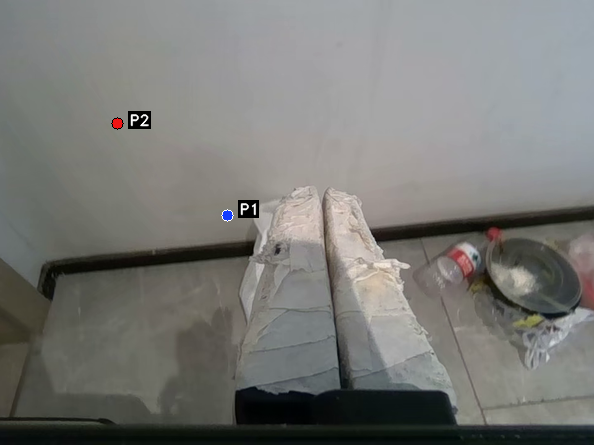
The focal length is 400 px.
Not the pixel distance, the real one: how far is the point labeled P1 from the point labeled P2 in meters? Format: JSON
{"value_m": 0.272}

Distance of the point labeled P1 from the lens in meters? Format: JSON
{"value_m": 0.780}

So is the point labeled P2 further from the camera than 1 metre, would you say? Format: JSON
{"value": false}

